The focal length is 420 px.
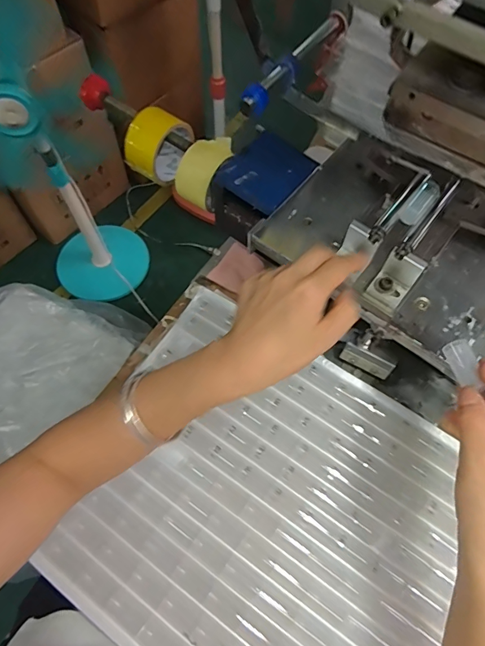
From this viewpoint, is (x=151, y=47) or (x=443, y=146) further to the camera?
(x=151, y=47)

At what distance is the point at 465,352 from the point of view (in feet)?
0.995

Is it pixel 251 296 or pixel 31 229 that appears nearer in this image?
pixel 251 296

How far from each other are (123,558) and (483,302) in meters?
0.422

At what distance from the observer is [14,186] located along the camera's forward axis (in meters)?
1.110

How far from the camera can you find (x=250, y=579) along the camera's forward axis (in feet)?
1.268

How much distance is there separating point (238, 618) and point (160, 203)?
128.4 centimetres

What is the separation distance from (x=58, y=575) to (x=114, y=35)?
3.921 ft

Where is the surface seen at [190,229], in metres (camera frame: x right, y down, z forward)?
(-0.172, -0.305, 1.379)

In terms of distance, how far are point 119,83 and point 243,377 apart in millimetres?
1189

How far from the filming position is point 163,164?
63.8 cm

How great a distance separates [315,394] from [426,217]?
21.2cm

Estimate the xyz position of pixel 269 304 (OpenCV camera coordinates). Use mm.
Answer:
(19, -13, 293)

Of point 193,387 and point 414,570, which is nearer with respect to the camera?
point 193,387

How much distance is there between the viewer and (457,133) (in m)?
0.283

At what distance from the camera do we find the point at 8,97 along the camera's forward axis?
742 mm

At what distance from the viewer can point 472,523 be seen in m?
0.251

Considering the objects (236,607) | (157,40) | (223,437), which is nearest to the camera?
(236,607)

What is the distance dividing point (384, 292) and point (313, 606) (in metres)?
0.298

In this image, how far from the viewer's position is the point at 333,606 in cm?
38.0

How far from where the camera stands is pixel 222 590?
382 mm

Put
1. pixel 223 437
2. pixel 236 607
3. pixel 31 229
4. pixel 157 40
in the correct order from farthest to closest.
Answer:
pixel 31 229
pixel 157 40
pixel 223 437
pixel 236 607

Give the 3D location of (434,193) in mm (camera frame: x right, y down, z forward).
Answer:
(171, -115, 373)
